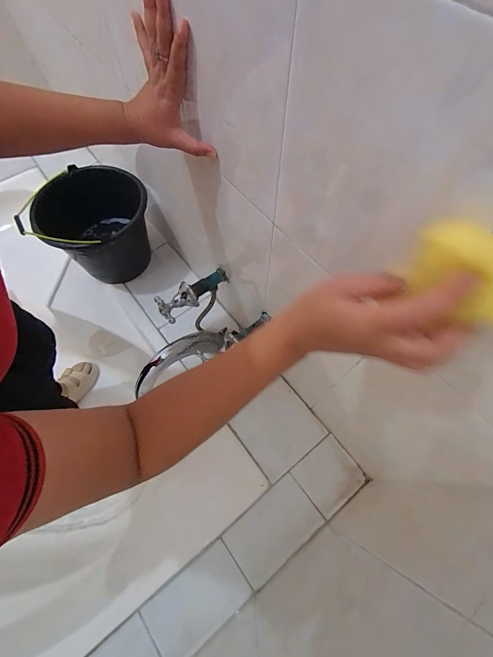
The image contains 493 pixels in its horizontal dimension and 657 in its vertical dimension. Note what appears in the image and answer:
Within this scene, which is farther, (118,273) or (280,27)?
(118,273)

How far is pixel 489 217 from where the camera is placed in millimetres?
196

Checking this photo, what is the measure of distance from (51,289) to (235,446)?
727mm

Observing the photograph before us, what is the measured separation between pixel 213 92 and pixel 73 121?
19.5 cm

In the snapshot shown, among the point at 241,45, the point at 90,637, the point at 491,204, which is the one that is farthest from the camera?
the point at 90,637

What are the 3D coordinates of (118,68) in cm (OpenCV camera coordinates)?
(-23.2, -47.1, 55.0)

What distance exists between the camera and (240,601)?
62.2 cm

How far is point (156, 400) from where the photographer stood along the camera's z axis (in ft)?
1.148

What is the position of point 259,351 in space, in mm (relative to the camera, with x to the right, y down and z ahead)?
(13, 22, 305)

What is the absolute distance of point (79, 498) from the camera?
29.4 cm

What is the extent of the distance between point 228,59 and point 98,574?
103.0cm

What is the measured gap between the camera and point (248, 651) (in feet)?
1.899

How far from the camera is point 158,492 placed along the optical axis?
759 millimetres

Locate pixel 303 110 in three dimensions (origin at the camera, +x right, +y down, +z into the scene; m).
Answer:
(0.048, -0.185, 0.259)

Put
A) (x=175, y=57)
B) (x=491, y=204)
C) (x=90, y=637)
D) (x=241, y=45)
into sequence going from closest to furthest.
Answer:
1. (x=491, y=204)
2. (x=241, y=45)
3. (x=175, y=57)
4. (x=90, y=637)

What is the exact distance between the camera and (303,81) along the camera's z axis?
24.2 centimetres

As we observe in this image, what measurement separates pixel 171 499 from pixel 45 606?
1.195 ft

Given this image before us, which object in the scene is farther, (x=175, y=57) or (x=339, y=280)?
(x=175, y=57)

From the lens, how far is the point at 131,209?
0.969 metres

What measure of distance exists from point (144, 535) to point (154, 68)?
2.820 ft

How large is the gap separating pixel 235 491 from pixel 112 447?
48.9 centimetres

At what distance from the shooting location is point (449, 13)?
15.2 centimetres

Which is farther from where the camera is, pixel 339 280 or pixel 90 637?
pixel 90 637
